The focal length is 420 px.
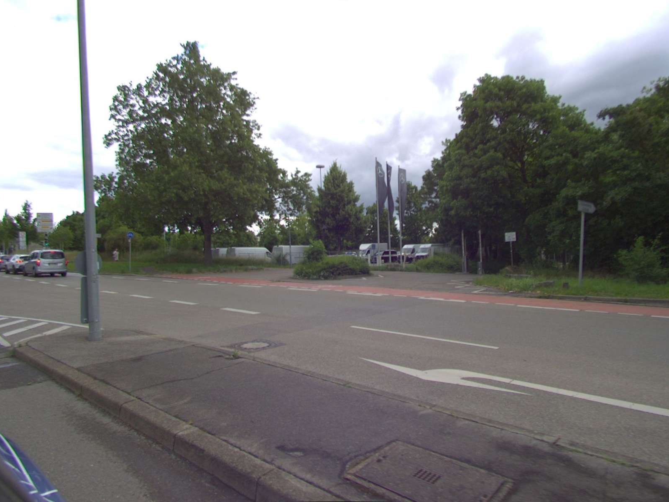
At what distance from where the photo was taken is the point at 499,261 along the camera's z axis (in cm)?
5423

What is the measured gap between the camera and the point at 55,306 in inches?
533

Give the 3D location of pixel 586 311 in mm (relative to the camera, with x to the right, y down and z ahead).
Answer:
(6279, 1467, 10255)

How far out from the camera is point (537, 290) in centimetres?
1404

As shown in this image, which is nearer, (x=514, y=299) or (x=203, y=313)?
(x=203, y=313)

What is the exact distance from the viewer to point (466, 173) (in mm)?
24172

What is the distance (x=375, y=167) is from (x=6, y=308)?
23.7m

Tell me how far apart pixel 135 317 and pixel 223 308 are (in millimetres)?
2255

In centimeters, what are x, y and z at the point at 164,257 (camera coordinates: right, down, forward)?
(-1955, 73, 4856)

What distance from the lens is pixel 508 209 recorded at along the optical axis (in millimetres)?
24746

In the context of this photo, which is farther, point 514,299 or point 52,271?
point 52,271

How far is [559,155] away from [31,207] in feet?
190

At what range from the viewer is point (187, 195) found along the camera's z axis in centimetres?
2851

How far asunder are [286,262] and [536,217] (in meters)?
25.2

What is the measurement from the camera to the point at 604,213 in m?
21.9

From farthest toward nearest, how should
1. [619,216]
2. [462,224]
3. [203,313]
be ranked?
1. [462,224]
2. [619,216]
3. [203,313]

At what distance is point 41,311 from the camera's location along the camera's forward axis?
40.6 ft

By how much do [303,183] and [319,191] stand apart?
7032 millimetres

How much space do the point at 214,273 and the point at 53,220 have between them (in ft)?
96.1

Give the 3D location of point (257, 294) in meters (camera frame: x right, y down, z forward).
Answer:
(-2.90, 1.61, 15.94)

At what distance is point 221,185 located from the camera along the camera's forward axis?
30.2 metres

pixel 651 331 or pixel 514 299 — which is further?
pixel 514 299

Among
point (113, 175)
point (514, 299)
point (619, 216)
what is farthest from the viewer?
point (113, 175)
